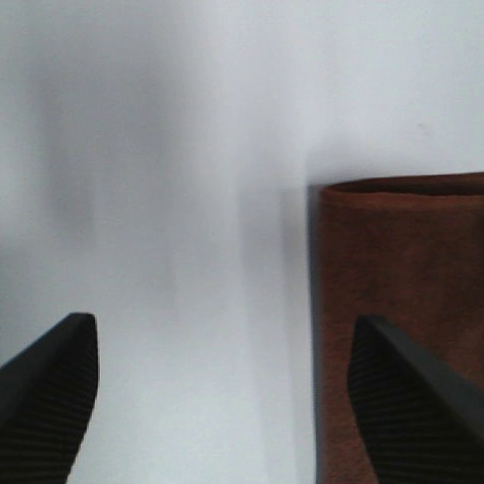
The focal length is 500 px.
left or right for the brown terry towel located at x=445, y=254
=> Right.
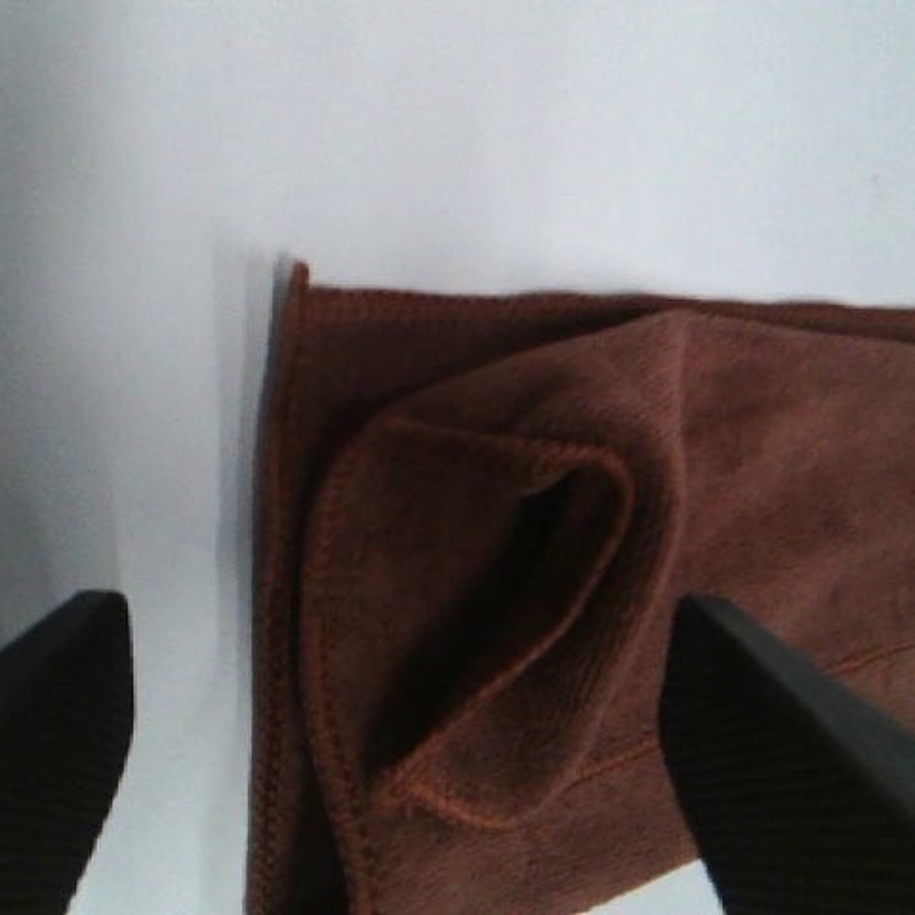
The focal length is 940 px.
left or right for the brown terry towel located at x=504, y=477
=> Right.
